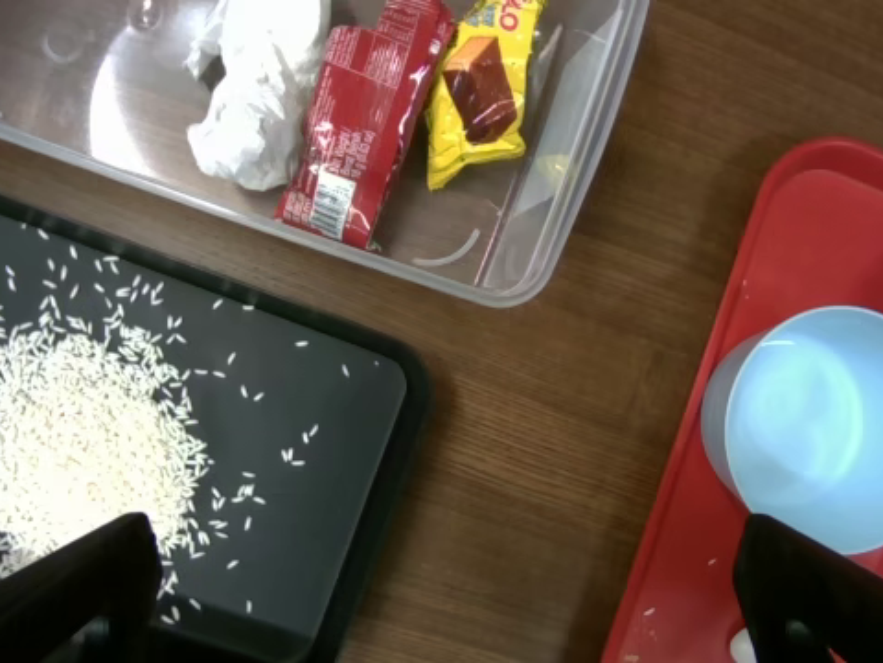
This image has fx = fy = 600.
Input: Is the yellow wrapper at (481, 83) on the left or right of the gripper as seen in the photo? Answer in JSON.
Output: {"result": "right"}
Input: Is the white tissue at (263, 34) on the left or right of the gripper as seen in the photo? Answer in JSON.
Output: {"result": "left"}
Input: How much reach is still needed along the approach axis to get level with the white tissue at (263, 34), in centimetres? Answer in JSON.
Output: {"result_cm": 22.1}
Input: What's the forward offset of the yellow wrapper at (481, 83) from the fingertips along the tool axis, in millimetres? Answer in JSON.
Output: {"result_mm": 221}
